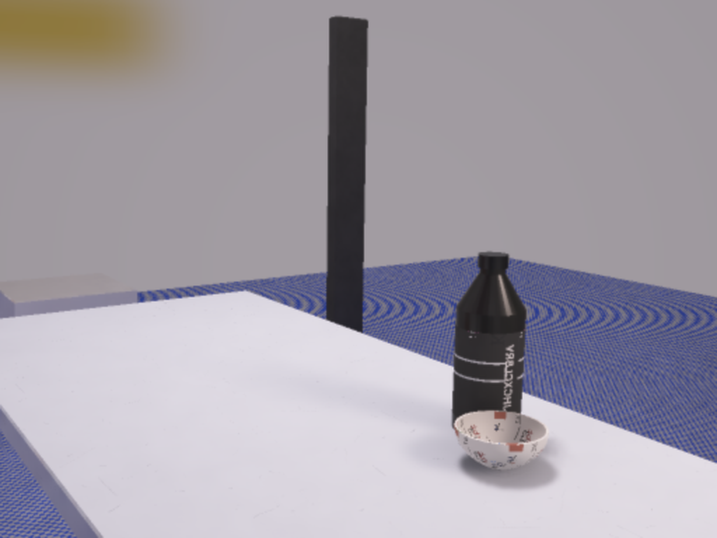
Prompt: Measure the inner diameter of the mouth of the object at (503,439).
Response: about 79 mm

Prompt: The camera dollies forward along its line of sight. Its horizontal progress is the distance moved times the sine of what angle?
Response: about 80°

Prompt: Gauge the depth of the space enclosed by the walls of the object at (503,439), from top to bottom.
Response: about 31 mm

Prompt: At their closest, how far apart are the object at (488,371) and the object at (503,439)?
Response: about 11 mm

